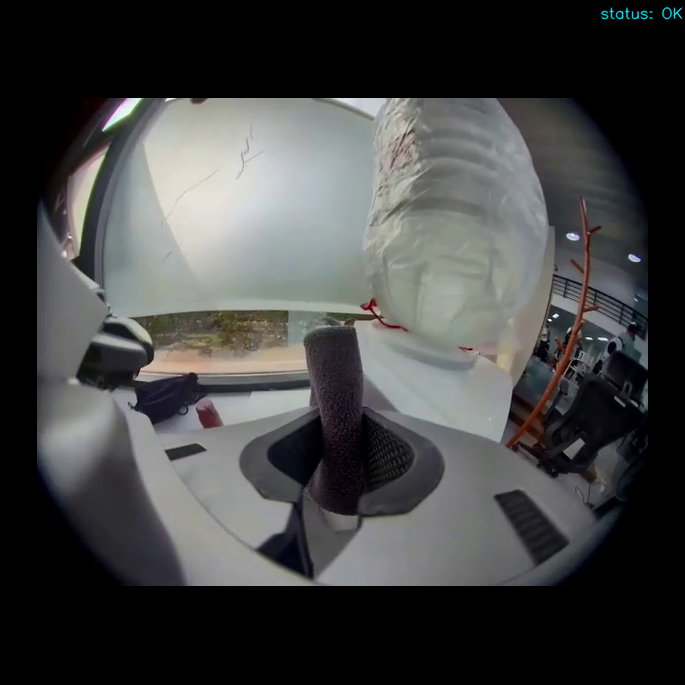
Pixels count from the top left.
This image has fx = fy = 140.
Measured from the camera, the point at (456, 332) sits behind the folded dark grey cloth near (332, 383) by 5 centimeters.
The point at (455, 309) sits 12 centimeters from the camera.
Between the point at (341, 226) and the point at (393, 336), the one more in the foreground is the point at (393, 336).
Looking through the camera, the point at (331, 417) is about 8 centimeters away.
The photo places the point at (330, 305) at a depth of 70 centimeters.
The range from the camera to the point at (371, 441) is 8 centimeters.
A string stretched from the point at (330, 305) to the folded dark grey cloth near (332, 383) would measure 65 centimeters.
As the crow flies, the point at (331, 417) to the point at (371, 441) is 3 centimeters.
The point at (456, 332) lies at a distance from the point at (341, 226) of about 70 centimeters.
